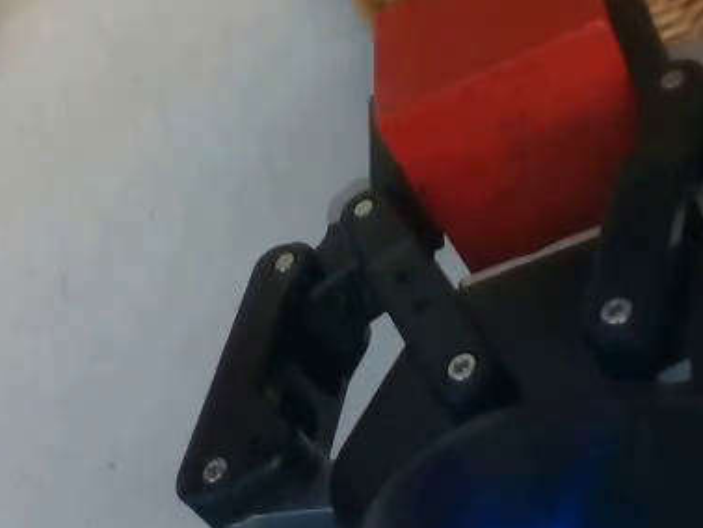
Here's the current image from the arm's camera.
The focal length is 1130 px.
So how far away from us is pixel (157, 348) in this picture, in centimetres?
46.5
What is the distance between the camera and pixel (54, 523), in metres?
0.530
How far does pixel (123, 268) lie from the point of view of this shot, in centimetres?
44.1
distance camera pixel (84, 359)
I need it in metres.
0.469
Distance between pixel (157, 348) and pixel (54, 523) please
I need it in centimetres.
12.1
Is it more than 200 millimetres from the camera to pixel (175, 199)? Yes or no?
yes
